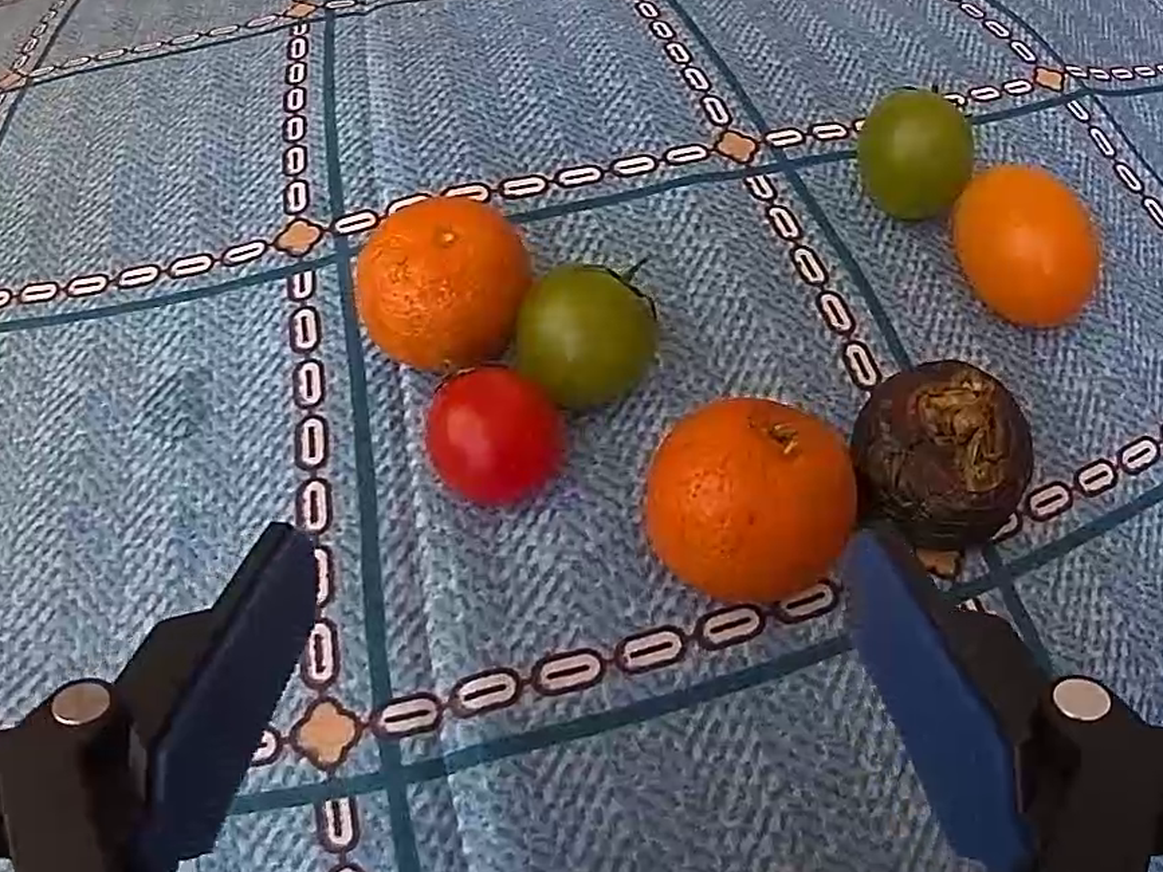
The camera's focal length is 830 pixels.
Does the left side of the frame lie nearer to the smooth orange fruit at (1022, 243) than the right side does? No
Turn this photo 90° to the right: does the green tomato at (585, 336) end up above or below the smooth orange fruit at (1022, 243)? Above
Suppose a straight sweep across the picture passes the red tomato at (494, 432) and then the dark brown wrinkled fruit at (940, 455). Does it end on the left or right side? Right
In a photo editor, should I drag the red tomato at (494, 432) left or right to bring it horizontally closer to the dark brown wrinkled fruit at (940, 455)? Right
